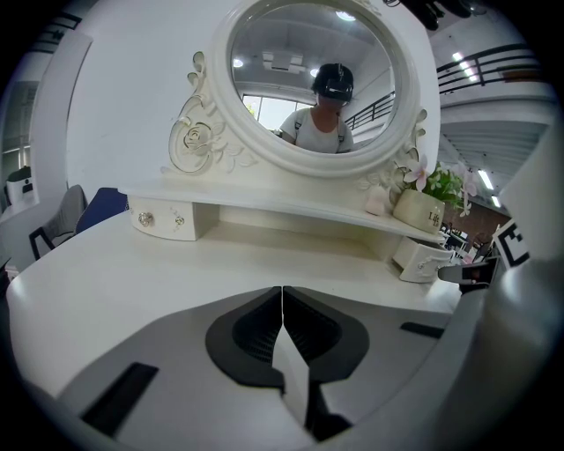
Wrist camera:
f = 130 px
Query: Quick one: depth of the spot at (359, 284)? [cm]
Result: 18.2
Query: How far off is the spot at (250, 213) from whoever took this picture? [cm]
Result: 30.4
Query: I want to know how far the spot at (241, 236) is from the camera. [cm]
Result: 26.3
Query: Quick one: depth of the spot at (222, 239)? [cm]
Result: 24.0
